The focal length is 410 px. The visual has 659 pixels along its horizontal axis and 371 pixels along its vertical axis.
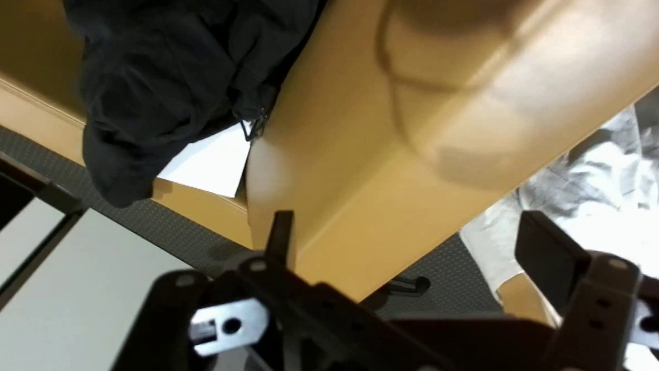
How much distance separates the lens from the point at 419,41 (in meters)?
0.404

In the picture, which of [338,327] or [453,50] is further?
[453,50]

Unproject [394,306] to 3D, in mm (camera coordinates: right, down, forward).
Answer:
(321, 599, 2018)

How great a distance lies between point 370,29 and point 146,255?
1.770 meters

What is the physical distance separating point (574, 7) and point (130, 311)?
188.9 centimetres

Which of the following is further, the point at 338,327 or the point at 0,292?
the point at 0,292

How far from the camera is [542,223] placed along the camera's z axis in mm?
144

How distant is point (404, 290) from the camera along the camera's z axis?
6.026 feet

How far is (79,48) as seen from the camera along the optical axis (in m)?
0.731

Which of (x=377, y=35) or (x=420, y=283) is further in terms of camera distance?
(x=420, y=283)

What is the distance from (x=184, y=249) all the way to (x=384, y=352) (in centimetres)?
203.6

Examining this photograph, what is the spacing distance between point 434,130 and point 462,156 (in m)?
0.042

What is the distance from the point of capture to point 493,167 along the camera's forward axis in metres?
0.410

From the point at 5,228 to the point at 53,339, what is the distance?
484mm

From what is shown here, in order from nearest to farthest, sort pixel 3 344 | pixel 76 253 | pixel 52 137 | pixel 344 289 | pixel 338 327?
pixel 338 327
pixel 344 289
pixel 52 137
pixel 3 344
pixel 76 253

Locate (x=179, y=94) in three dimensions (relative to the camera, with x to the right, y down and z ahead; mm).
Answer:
(-199, -121, 548)

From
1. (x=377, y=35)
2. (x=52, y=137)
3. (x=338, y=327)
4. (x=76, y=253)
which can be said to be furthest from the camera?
(x=76, y=253)

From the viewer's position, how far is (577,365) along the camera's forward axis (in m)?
0.071

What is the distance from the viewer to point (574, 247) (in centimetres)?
12.8

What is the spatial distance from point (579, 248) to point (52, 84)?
75.8 centimetres

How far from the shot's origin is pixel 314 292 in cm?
9.6

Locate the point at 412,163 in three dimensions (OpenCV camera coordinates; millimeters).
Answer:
(85, -22, 418)

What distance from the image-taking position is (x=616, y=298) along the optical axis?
0.306ft
